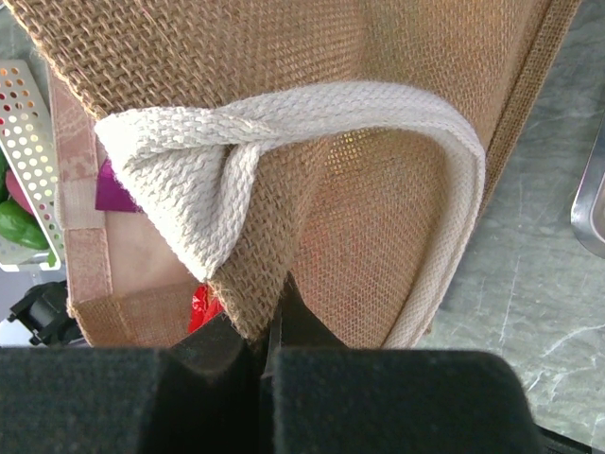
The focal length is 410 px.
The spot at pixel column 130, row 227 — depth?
309 mm

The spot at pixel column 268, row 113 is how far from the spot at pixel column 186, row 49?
21 mm

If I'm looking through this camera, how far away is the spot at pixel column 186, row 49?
81 mm

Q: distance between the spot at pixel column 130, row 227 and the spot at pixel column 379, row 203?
219 mm

